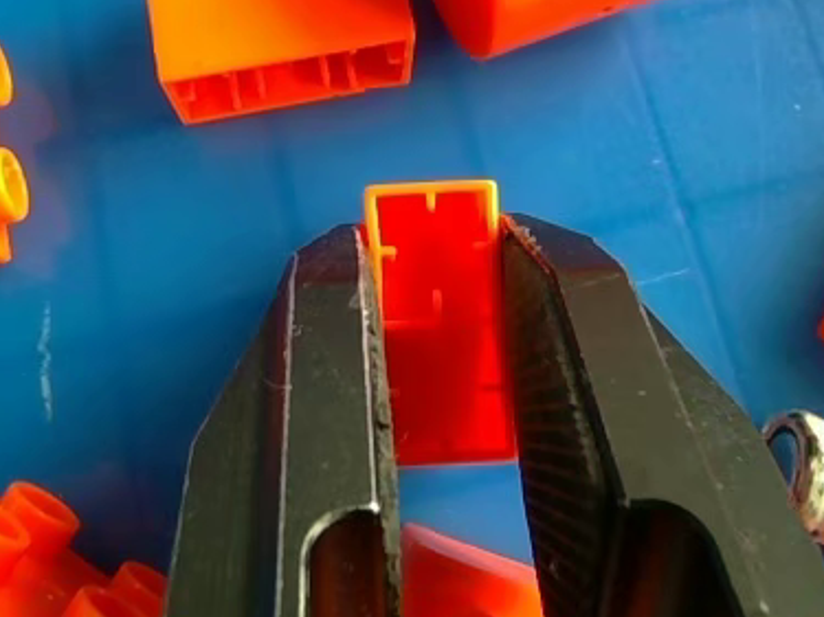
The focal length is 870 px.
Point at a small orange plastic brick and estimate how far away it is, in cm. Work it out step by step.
Location: (436, 304)
Edge pixels: (431, 184), (447, 462)
Size in the image = √((447 − 431)² + (462 − 184)²) = 278 px
Real size ≈ 3.0 cm
Depth = focal length × real size ÷ size in the image = 870 × 3.0 ÷ 278 = 9.4 cm
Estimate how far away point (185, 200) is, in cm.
11.0
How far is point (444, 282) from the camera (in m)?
0.097
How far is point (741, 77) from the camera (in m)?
0.115
